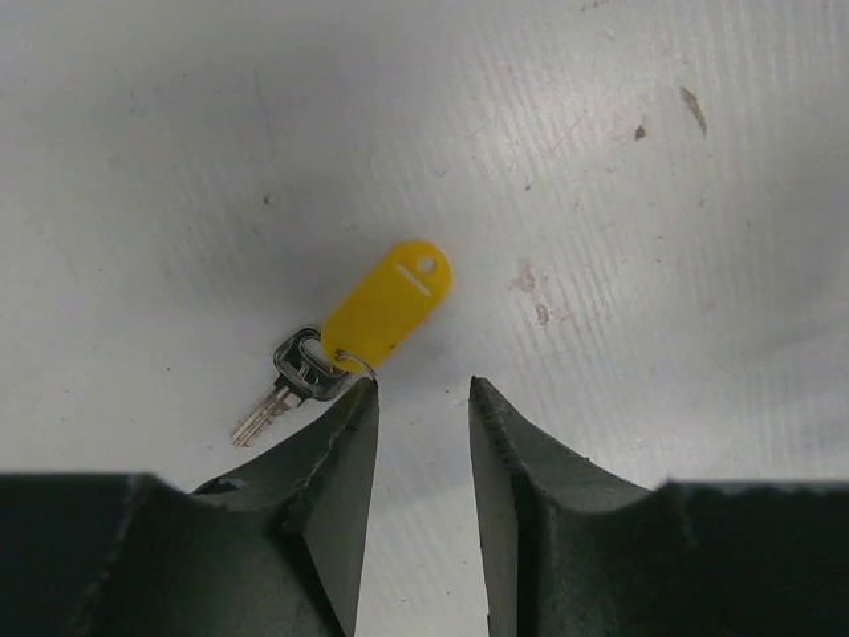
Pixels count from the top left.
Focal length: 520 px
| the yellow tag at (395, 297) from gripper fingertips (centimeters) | 3.0 |
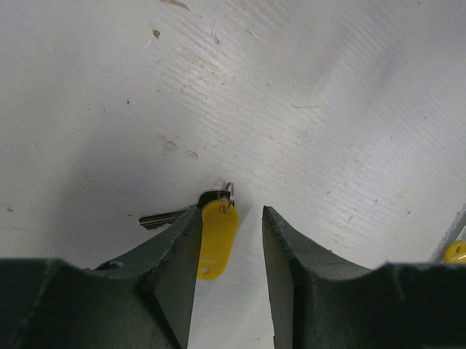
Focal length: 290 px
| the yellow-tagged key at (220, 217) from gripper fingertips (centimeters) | 1.3 |
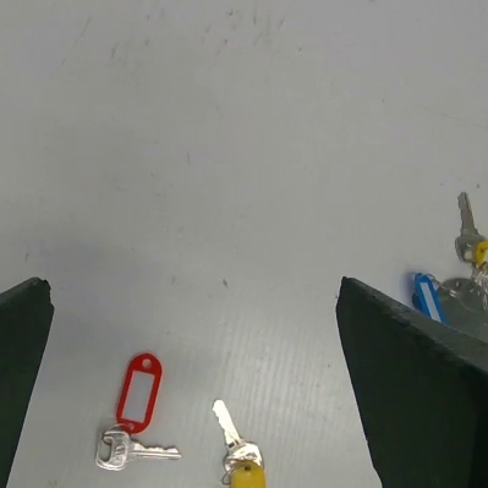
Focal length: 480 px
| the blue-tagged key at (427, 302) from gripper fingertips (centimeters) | 24.6 |
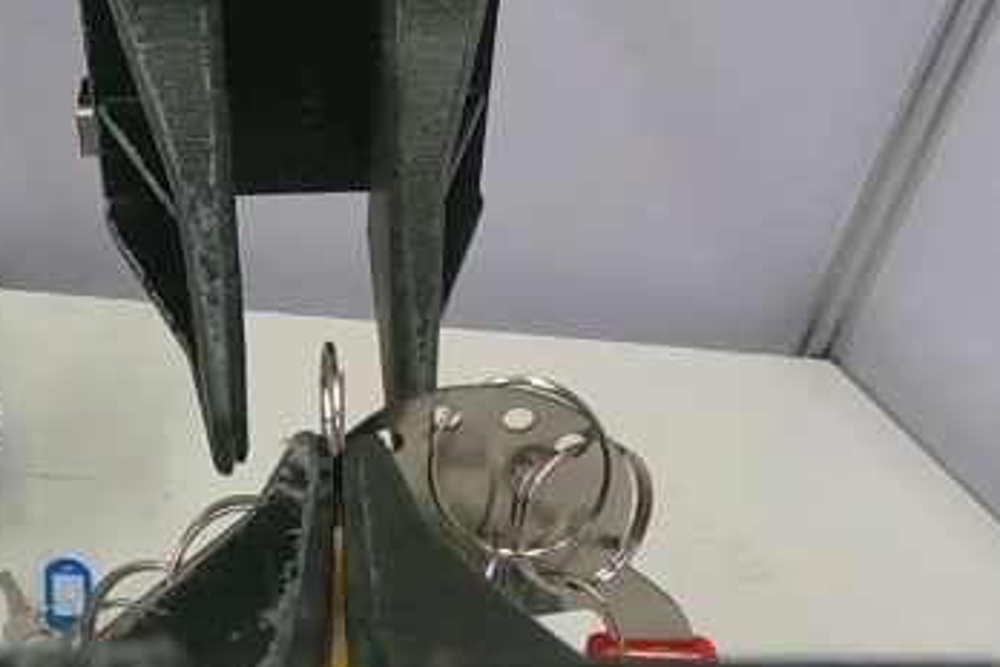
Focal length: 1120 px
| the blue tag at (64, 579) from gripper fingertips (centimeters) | 42.2 |
